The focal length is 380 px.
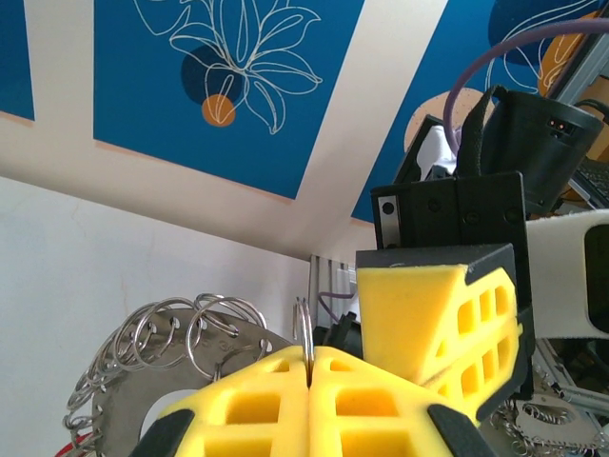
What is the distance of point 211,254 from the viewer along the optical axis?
0.759 m

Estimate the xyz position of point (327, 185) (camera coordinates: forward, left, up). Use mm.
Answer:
(765, -46, 87)

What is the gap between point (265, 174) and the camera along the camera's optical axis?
0.756 metres

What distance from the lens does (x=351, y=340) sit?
50.6 cm

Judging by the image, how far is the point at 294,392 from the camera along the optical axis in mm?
69

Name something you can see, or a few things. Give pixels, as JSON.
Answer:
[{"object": "large flat silver-grey metal keyring", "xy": [117, 417]}]

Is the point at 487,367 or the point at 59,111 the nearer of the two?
the point at 487,367

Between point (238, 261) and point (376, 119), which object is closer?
point (376, 119)

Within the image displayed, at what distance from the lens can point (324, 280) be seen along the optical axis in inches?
31.79

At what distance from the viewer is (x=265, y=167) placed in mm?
747

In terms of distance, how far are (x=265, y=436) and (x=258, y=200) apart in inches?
29.23

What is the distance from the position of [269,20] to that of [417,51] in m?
0.249

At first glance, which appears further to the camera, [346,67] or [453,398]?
[346,67]

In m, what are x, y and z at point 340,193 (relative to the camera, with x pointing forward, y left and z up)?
(0.775, -0.072, 0.070)

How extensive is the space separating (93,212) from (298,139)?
0.437 m

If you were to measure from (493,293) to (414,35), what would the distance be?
23.81 inches

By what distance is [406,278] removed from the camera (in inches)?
4.38

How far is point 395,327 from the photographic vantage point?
4.10 inches
